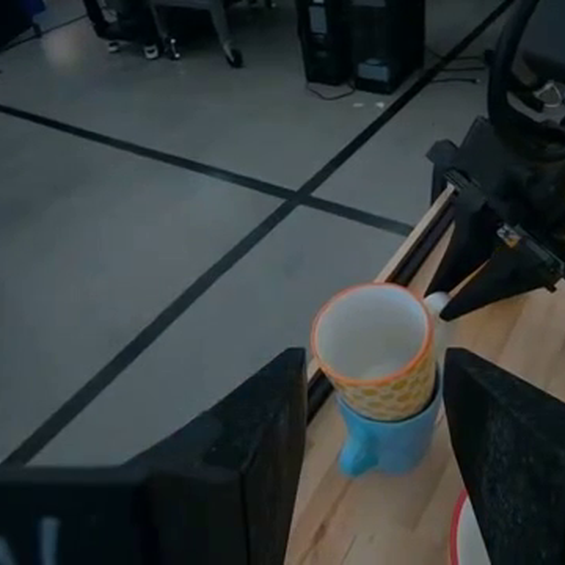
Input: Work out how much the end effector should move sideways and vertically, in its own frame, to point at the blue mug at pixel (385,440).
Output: 2.5 centimeters right, 19.0 centimeters down
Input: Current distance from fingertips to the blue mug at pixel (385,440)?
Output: about 30.2 centimeters
